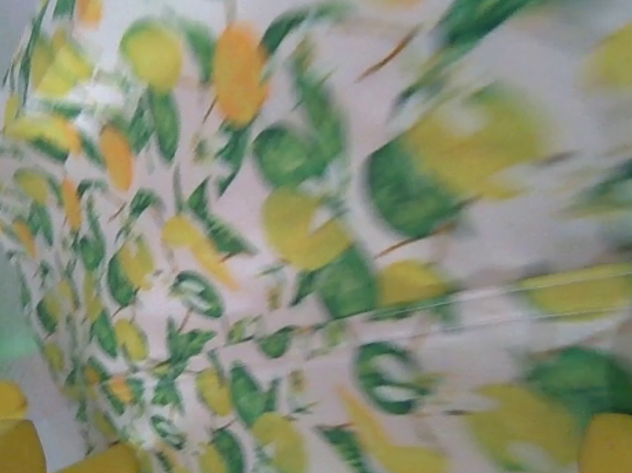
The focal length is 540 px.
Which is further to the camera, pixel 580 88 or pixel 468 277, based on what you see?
pixel 468 277

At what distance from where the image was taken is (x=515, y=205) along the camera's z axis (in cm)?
10.2

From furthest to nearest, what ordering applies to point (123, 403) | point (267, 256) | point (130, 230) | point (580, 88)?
point (123, 403), point (130, 230), point (267, 256), point (580, 88)

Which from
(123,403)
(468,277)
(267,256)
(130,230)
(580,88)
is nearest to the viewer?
(580,88)

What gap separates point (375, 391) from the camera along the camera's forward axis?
0.453ft

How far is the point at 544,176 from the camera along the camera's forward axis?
0.097 m

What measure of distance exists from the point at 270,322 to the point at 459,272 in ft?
0.219

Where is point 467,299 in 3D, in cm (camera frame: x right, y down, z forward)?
(3.2, 1.3, 11.5)

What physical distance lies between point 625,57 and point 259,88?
0.260 ft

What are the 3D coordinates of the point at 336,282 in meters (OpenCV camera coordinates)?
(0.005, 0.012, 0.137)

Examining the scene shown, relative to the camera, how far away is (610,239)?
93 mm

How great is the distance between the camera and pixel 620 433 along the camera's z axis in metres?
0.084

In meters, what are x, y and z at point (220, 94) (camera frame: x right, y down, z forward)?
(-0.025, -0.038, 0.143)

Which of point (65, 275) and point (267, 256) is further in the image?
point (65, 275)

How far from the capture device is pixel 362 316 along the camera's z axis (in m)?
0.135

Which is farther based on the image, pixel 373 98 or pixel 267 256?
pixel 267 256

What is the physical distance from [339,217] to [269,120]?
0.030 meters

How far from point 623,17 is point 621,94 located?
0.011 meters

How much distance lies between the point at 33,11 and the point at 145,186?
106 mm

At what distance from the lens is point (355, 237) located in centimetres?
12.8

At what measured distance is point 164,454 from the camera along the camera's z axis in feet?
0.791

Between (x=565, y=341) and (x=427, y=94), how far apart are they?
54 mm

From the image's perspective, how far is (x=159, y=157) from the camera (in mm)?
174
